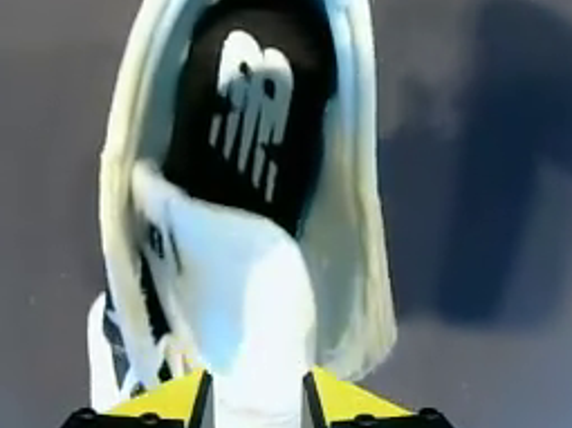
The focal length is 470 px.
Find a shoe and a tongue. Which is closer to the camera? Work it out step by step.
Shoe: at (256, 10), depth ≈ 16.8 cm
Tongue: at (232, 274), depth ≈ 10.6 cm
Compare the depths: 10.6 < 16.8
Answer: tongue
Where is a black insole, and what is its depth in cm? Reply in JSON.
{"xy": [261, 72], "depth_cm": 17.1}
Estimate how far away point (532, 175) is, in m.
0.224
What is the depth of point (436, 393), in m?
0.233
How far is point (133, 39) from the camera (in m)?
0.127
